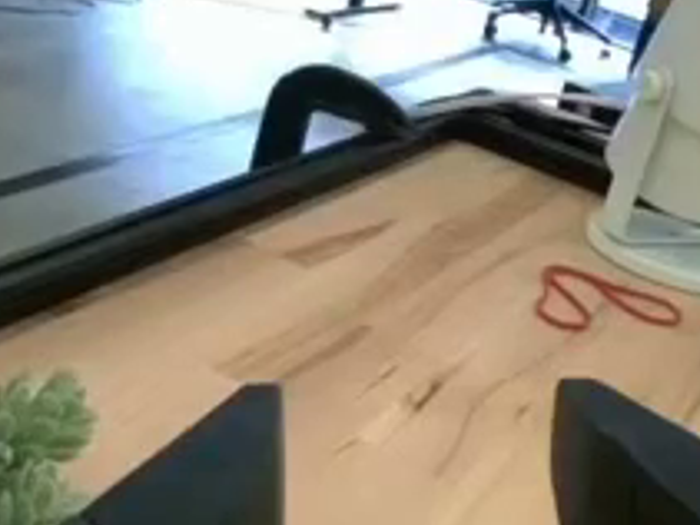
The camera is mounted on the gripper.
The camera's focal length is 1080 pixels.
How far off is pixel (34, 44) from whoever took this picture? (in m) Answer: 3.54 metres.
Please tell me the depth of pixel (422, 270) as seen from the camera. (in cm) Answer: 58 centimetres.
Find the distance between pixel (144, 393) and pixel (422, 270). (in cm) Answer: 21 centimetres.
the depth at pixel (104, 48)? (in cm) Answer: 369 centimetres.
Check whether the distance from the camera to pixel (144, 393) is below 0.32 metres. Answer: No.
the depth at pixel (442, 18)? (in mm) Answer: 4808 millimetres.
